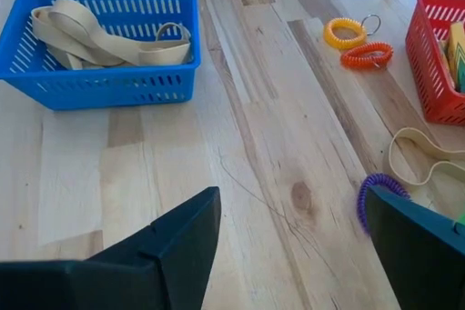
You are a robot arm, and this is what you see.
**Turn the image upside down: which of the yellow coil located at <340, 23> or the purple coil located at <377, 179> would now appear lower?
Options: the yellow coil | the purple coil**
the yellow coil

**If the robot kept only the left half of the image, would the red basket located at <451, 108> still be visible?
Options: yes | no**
no

